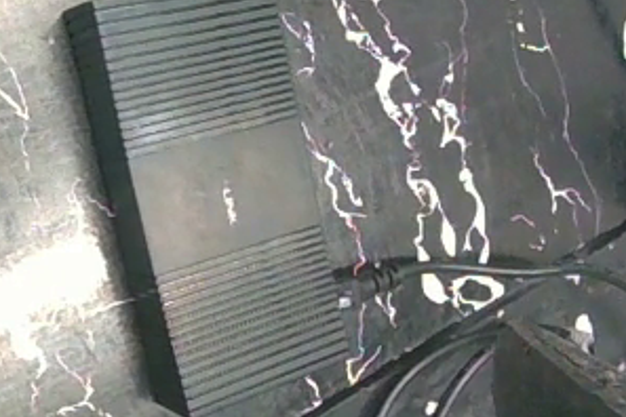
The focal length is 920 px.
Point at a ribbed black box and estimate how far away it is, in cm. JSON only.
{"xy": [180, 49], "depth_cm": 29.3}
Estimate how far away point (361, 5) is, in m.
0.352
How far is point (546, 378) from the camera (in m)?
0.125
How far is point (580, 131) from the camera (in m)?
0.408
